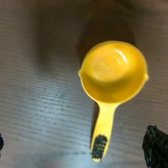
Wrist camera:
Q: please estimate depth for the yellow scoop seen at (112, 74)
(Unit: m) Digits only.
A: 0.175
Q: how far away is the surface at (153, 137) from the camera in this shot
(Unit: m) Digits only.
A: 0.092
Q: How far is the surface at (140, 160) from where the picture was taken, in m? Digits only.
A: 0.210
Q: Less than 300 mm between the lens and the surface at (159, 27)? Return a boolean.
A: true
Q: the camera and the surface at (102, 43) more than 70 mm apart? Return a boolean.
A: true
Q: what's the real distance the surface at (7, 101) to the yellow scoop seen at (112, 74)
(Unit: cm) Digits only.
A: 13.1
